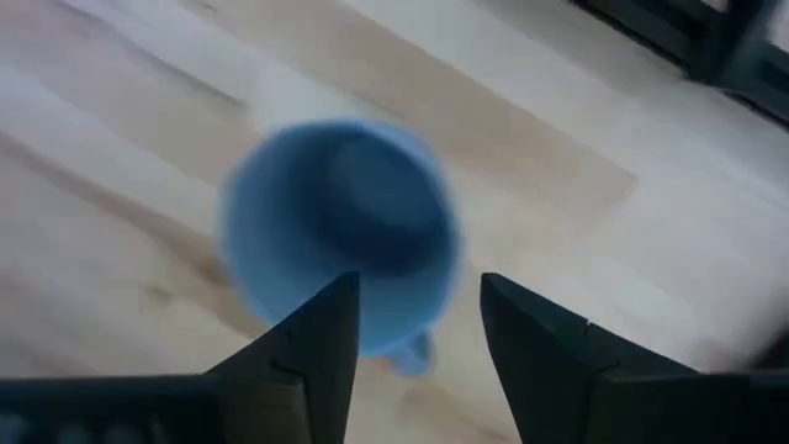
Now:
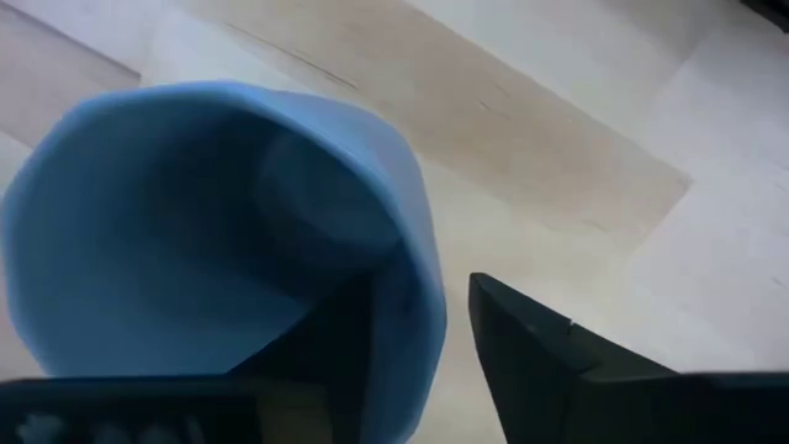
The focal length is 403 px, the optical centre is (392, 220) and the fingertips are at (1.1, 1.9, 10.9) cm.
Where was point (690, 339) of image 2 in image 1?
[643, 301]
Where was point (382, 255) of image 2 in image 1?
[426, 236]
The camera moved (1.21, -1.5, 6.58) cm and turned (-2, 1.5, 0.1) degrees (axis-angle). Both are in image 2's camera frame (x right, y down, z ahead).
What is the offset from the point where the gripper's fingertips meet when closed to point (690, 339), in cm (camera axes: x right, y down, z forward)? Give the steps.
Same point in image 1: (643, 301)
Lens distortion: small
With the camera's turn undone = (643, 301) rotated by (2, -1.5, -0.1) degrees = (627, 285)
Shift in x = 627 - 690 = -63 px
Pixels from centre = 627 - 392 = 235 px
Depth = (focal length · move right - pixels from centre · move ahead) / shift = (403 · 1.21 - 235 · 6.58) / (-63) = (487.63 - 1546.3) / (-63) = -1058.67 / (-63) = 16.8 cm
Right of the camera ≈ 12.6 cm
Down from the camera ≈ 5.0 cm
From the fingertips = (right, down, depth) - fingertips = (12.6, 5.0, 16.8) - (1.1, 1.9, 10.9) = (11.5, 3.1, 5.9) cm
Between the fingers? no
